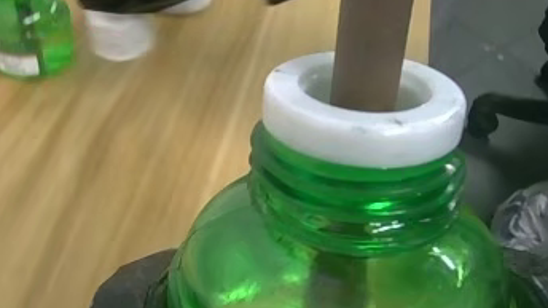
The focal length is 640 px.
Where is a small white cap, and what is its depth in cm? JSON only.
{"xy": [418, 134], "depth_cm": 6.3}
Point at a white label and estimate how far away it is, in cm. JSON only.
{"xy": [21, 64], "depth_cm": 30.5}
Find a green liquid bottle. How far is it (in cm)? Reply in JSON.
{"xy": [24, 16], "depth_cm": 29.2}
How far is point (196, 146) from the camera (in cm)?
29.3
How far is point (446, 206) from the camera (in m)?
0.07
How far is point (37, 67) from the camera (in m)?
0.31
